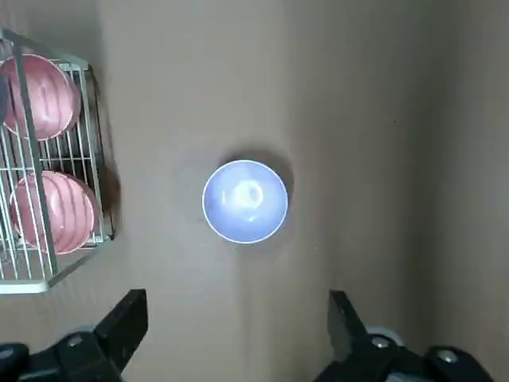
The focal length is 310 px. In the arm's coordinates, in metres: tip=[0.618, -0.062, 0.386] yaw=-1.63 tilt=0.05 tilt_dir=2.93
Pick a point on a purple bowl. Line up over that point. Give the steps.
Purple bowl: pixel (244, 202)
Where the gripper would land: (256, 187)
Offset right in the image ≈ -0.020 m
Offset up in the image ≈ -0.027 m
Image right, in the arm's axes = (cos(yaw), sin(yaw)) = (cos(-1.63), sin(-1.63)) = (-0.059, -0.998)
Image up, in the arm's axes = (-sin(yaw), cos(yaw)) = (0.998, -0.059)
Move = offset right * image right + offset up * image up = -0.020 * (-0.059, -0.998) + (-0.027) * (0.998, -0.059) = (-0.026, 0.022) m
Target = tip + move = (0.618, -0.062) + (-0.026, 0.022) = (0.592, -0.040) m
Distance to move = sqrt((-0.026)^2 + 0.022^2) = 0.034 m
Lined up already (within 0.02 m)? 0.034 >= 0.02, so no
